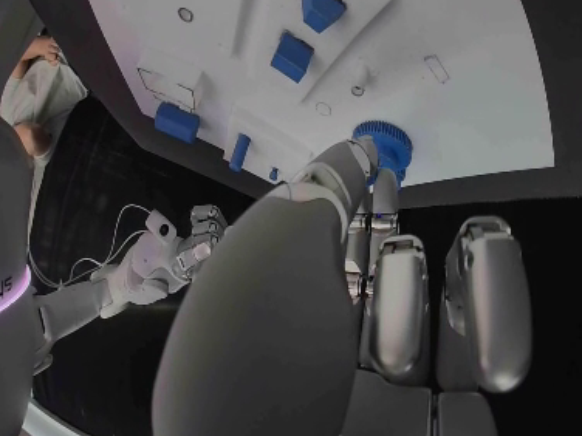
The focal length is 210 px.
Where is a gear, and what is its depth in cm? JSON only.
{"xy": [383, 150], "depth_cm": 16.6}
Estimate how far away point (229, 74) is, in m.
0.156
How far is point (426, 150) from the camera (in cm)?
16.9
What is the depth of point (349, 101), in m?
0.152
